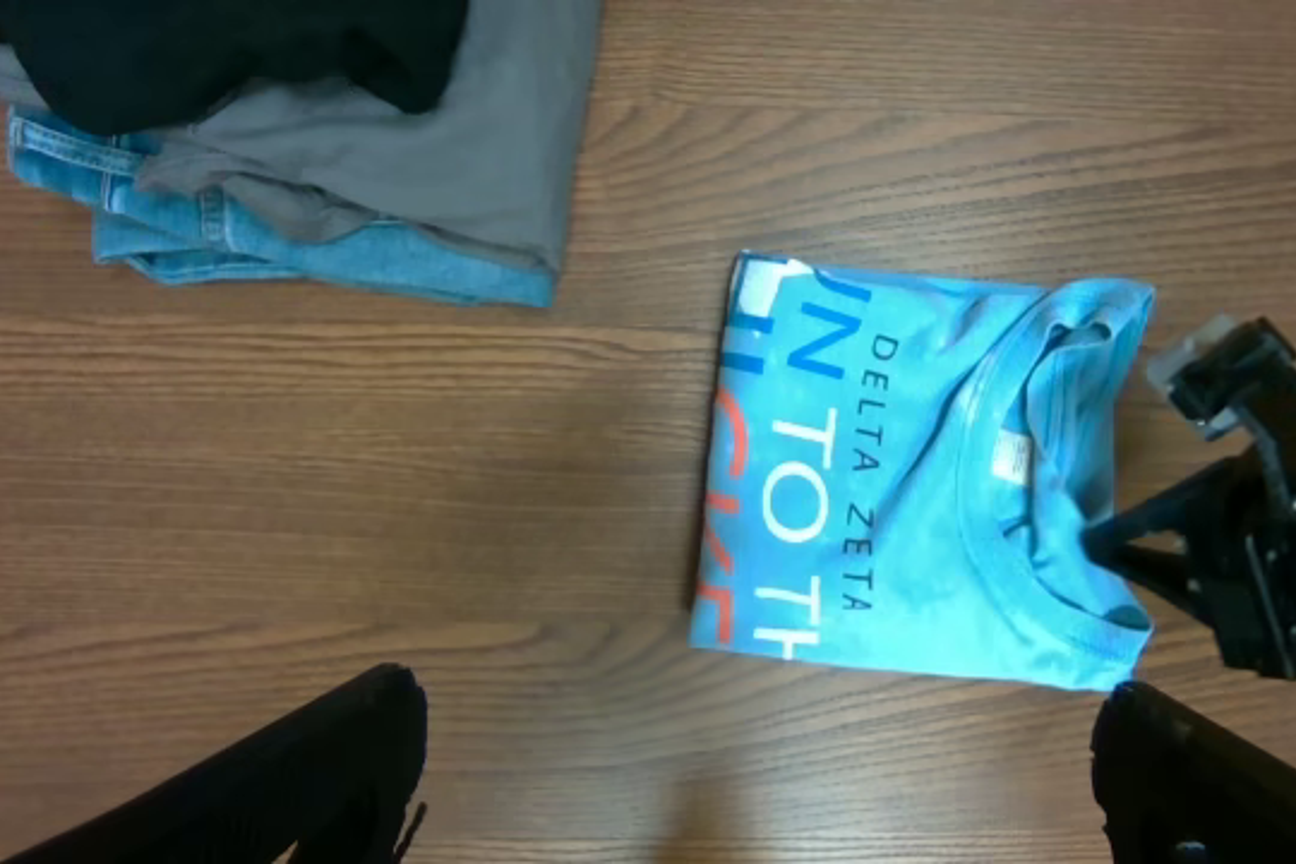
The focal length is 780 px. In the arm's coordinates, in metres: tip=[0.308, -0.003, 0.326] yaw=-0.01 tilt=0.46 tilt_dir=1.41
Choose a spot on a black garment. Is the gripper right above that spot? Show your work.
Black garment: at (135, 63)
Where the gripper would land: (720, 501)
Offset right in the image ≈ -0.231 m
Offset up in the image ≈ 0.177 m
Image right, in the arm's axes = (cos(yaw), sin(yaw)) = (cos(-0.01), sin(-0.01)) = (1.000, -0.010)
Image up, in the arm's axes = (-sin(yaw), cos(yaw)) = (0.010, 1.000)
Move = offset right · image right + offset up · image up = -0.231 · (1.000, -0.010) + 0.177 · (0.010, 1.000) = (-0.229, 0.179) m
New position = tip + move = (0.308, -0.003) + (-0.229, 0.179) = (0.079, 0.176) m
Length of the move = √((-0.229)² + 0.179²) = 0.291 m
Lined up (within 0.02 m)? 0.291 ≥ 0.02, so no
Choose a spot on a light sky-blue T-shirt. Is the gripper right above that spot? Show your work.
Light sky-blue T-shirt: at (910, 490)
Where the gripper would land: (720, 501)
Offset right in the image ≈ 0.095 m
Offset up in the image ≈ 0.006 m
Image right, in the arm's axes = (cos(yaw), sin(yaw)) = (cos(-0.01), sin(-0.01)) = (1.000, -0.010)
Image up, in the arm's axes = (-sin(yaw), cos(yaw)) = (0.010, 1.000)
Move = offset right · image right + offset up · image up = 0.095 · (1.000, -0.010) + 0.006 · (0.010, 1.000) = (0.095, 0.005) m
New position = tip + move = (0.308, -0.003) + (0.095, 0.005) = (0.403, 0.002) m
Length of the move = √(0.095² + 0.005²) = 0.095 m
Lined up (within 0.02 m)? 0.095 ≥ 0.02, so no
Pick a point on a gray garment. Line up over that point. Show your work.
Gray garment: at (313, 152)
Where the gripper would land: (720, 501)
Offset right in the image ≈ -0.181 m
Offset up in the image ≈ 0.156 m
Image right, in the arm's axes = (cos(yaw), sin(yaw)) = (cos(-0.01), sin(-0.01)) = (1.000, -0.010)
Image up, in the arm's axes = (-sin(yaw), cos(yaw)) = (0.010, 1.000)
Move = offset right · image right + offset up · image up = -0.181 · (1.000, -0.010) + 0.156 · (0.010, 1.000) = (-0.179, 0.158) m
New position = tip + move = (0.308, -0.003) + (-0.179, 0.158) = (0.129, 0.155) m
Length of the move = √((-0.179)² + 0.158²) = 0.239 m
Lined up before moving (within 0.02 m)? 0.239 ≥ 0.02, so no
